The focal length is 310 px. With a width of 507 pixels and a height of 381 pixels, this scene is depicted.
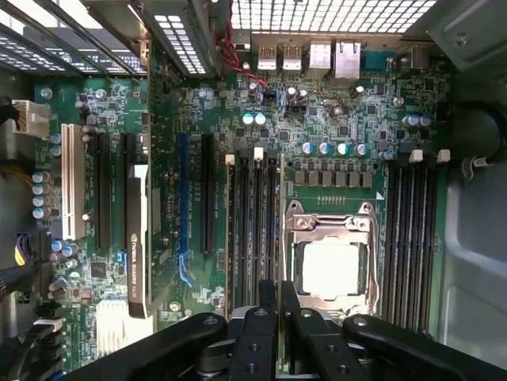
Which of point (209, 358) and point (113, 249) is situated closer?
point (209, 358)

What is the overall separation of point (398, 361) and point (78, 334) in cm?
25.3

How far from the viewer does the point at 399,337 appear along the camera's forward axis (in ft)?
0.298

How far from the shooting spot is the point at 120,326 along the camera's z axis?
240 millimetres

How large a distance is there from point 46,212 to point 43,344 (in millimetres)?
104

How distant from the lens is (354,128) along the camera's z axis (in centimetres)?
24.0

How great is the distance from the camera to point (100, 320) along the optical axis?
9.39 inches

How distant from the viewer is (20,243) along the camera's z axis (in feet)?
0.705

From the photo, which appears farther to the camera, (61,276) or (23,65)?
(61,276)

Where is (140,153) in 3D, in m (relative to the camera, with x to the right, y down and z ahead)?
(-0.087, -0.031, 0.242)

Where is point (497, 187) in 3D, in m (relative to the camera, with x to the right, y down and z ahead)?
(0.156, -0.005, 0.197)

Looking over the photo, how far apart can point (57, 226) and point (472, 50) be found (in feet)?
0.981

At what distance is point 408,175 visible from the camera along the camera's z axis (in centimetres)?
23.8

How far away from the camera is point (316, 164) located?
241 millimetres

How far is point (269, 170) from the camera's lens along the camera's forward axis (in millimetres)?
236

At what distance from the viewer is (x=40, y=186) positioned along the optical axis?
0.763ft

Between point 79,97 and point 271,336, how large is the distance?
0.233m

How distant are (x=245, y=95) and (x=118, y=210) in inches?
5.28

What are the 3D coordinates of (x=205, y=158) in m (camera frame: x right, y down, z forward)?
(-0.036, -0.027, 0.238)

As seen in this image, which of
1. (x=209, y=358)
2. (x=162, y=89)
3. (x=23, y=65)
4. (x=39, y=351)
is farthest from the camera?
(x=39, y=351)

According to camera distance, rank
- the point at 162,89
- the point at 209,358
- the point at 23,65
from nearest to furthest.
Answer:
the point at 209,358
the point at 162,89
the point at 23,65

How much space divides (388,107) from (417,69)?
0.033 metres

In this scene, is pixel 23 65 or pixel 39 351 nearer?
pixel 23 65
